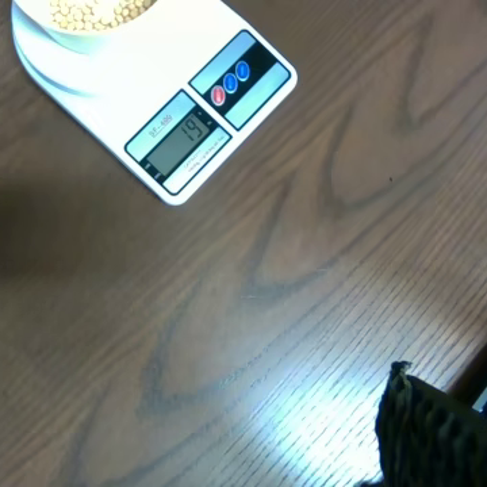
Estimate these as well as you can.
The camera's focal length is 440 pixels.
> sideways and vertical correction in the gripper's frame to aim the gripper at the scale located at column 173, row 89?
The gripper should go 0.5 cm left and 2.9 cm up.
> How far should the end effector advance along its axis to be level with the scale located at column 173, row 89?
Close to 28.9 cm.
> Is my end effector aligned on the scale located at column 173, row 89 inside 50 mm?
Yes.
